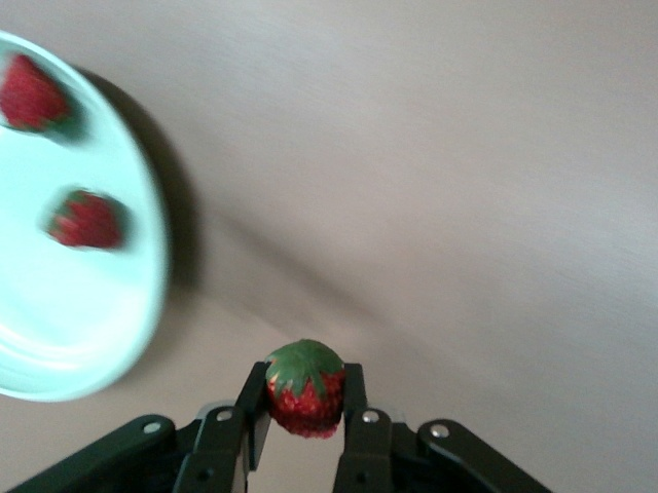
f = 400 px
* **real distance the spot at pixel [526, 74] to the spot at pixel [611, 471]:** 19.5cm.
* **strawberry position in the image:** [303, 394]
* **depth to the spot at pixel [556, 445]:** 19.9cm.
